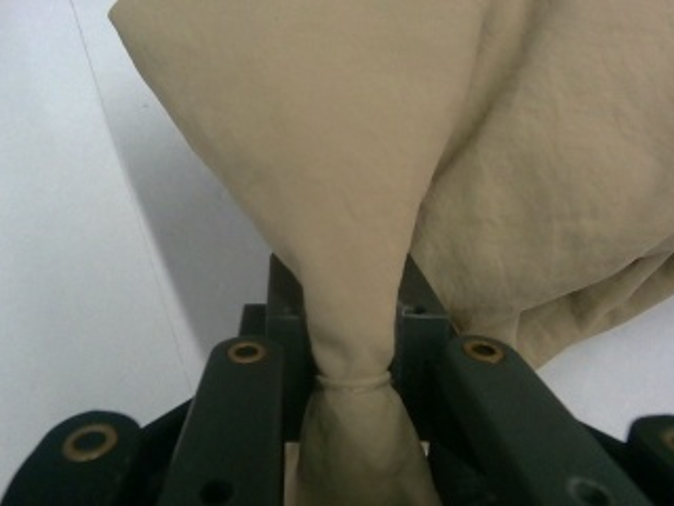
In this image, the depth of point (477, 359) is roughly 73 millimeters.
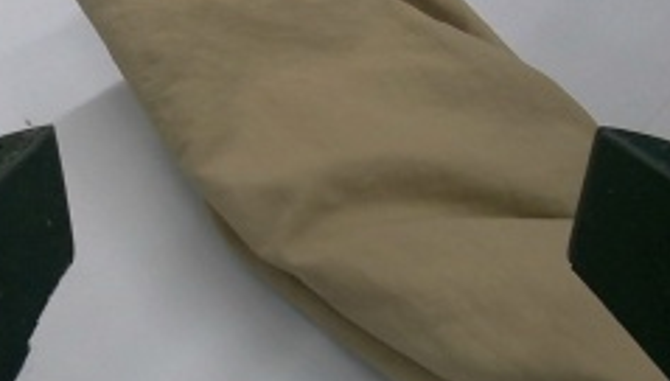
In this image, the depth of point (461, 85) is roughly 239 millimeters.
